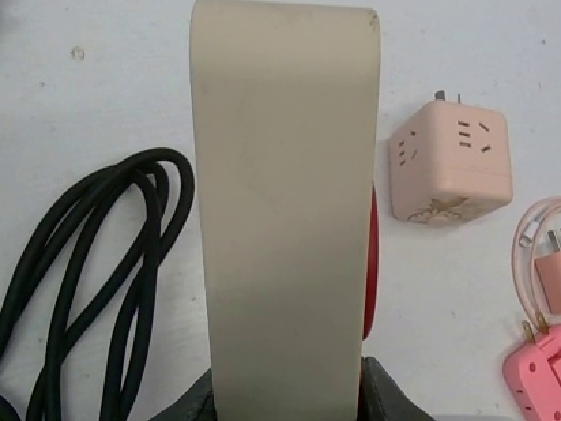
| the strip at column 282, row 190 to the peach cube at column 450, row 162 straight line (mm) | 231 |
| grip width for the peach cube (mm) | 74 |
| closer: the peach cube or the strip | strip |
